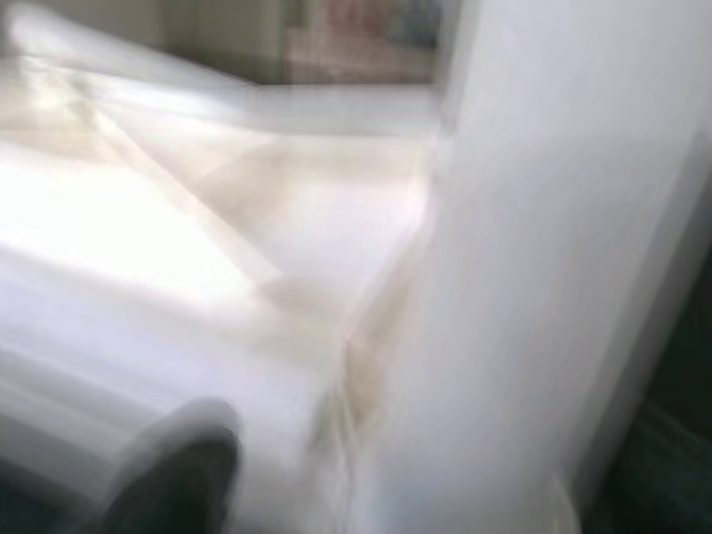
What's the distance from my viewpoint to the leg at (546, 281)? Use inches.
2.5 in
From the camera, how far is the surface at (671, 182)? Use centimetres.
6.6 cm
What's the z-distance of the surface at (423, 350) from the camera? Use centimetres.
7.6 cm
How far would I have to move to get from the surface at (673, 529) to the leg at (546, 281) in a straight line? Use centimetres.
3.5 cm
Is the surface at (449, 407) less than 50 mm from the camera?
No
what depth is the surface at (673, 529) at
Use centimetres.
6.3 cm
